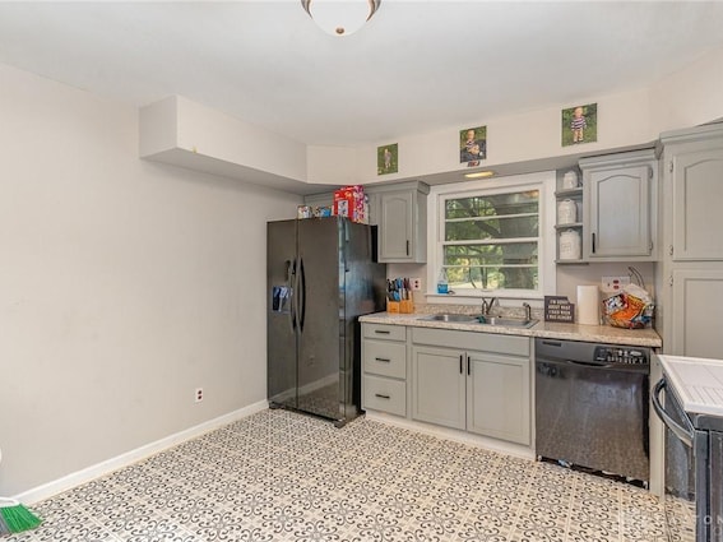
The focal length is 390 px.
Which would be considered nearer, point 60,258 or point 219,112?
point 60,258

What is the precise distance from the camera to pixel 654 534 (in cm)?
196

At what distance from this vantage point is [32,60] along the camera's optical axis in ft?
6.68

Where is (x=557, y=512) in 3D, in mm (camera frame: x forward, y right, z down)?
(2139, 1043, 1284)

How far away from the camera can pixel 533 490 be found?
2.35 m

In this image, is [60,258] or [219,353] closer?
[60,258]

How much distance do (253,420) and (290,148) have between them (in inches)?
94.1

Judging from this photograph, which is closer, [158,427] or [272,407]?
[158,427]

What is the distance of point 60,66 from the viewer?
83.1 inches

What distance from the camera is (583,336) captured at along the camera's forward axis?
2.50m

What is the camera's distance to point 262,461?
2.65 m

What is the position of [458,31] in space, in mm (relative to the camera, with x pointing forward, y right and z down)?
(1897, 460, -1144)

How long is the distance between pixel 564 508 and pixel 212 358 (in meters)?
2.61

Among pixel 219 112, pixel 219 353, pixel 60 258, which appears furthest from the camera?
pixel 219 353

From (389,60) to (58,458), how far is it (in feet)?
9.81

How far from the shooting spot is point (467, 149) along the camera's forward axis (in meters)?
3.15

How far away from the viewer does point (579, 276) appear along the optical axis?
123 inches

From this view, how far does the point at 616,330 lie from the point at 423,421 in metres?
1.51

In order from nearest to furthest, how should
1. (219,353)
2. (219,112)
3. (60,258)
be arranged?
(60,258) → (219,112) → (219,353)

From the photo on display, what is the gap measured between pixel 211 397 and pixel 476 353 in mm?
2149

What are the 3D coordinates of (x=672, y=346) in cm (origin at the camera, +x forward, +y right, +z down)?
(227, 174, 42)

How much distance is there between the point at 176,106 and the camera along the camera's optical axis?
2503 millimetres

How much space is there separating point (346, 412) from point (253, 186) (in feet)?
7.15
